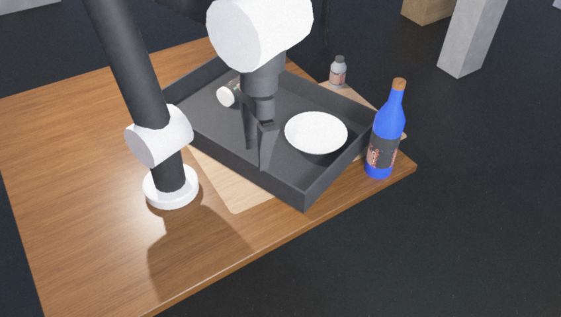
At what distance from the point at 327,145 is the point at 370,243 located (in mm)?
693

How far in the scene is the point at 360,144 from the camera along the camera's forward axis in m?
1.257

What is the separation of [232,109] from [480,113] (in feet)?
5.328

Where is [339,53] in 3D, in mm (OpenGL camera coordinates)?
(378, 676, -2846)

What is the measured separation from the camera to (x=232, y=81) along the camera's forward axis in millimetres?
1422

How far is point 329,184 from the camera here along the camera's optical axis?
1.197 metres

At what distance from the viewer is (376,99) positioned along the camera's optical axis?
2.515 m

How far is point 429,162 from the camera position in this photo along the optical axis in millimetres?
2165

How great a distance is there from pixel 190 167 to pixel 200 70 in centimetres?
42.1

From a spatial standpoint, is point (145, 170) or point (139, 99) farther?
point (145, 170)

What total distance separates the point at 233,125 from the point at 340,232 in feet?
2.492

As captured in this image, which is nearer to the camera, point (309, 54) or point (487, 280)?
point (487, 280)

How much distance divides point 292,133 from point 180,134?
0.400 meters

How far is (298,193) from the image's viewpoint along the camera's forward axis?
43.06 inches

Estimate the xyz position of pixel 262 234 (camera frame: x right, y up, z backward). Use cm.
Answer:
(-4.5, -18.6, -108.7)

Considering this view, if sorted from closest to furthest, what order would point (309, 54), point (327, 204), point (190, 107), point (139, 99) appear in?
1. point (139, 99)
2. point (327, 204)
3. point (190, 107)
4. point (309, 54)

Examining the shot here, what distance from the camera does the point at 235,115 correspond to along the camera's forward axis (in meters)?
1.398

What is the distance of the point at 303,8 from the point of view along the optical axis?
0.642 m

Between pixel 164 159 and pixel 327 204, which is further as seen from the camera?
pixel 327 204

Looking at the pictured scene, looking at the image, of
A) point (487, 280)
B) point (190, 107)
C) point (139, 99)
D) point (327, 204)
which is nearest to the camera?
point (139, 99)

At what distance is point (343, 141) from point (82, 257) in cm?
74.4

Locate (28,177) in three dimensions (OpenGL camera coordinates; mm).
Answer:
(-687, -53, -1202)

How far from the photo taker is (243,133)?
4.393ft
